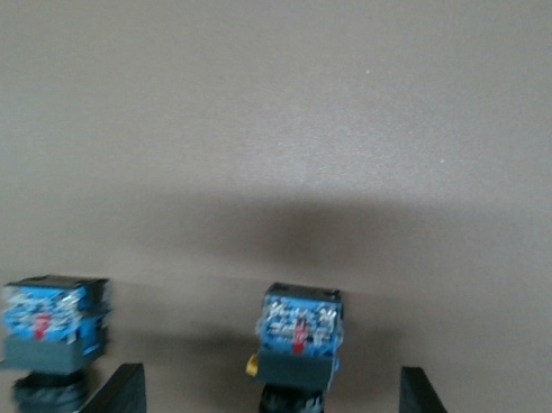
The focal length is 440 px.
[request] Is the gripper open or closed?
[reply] The gripper looks open, with its two dark fingers apart at the bottom edge.
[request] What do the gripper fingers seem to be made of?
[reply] Dark plastic or rubber
[request] is the point at (114, 119) further away than 6.5 inches from cam
(Y/N)
[reply] Y
[request] Report the depth value at the point at (421, 299). No need to be exact.
[reply] 8 inches from the camera.
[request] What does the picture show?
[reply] Two small dark-and-blue devices with red marks stand in front of a plain grey surface, with two dark gripper fingers at the bottom edge.
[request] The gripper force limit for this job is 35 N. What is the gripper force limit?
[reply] 35 N
